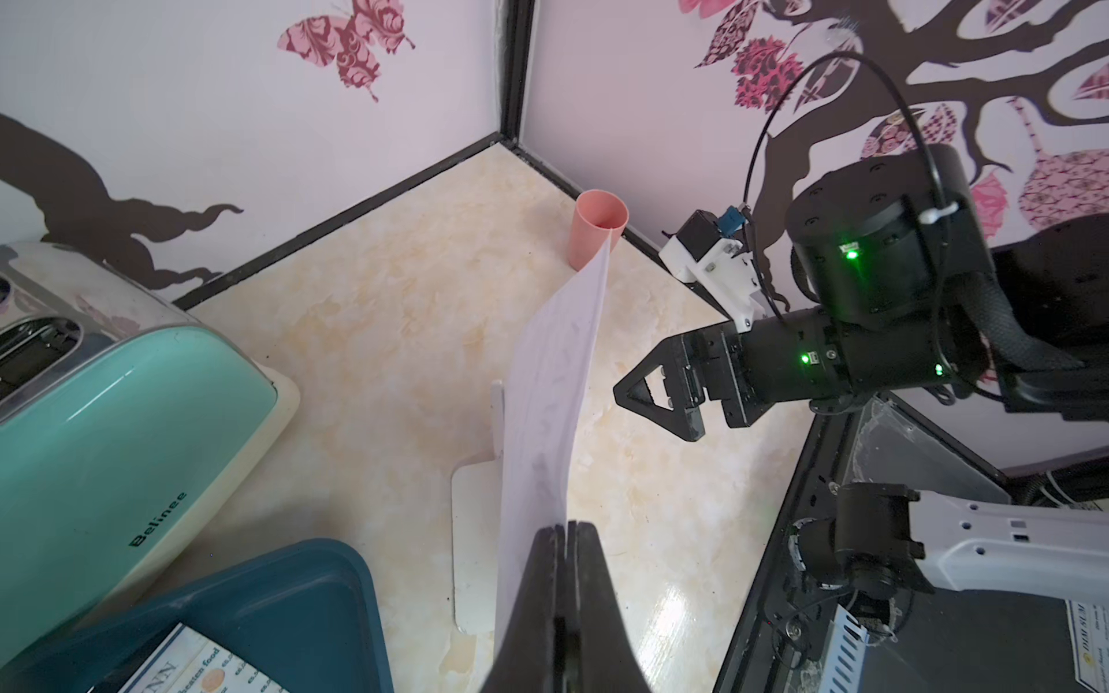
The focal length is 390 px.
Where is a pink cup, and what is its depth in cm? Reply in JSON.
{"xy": [591, 234], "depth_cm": 54.7}
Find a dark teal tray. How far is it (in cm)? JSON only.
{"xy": [290, 607], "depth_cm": 35.3}
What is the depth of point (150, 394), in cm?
27.4
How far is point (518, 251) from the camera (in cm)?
62.5
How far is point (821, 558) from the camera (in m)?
0.428
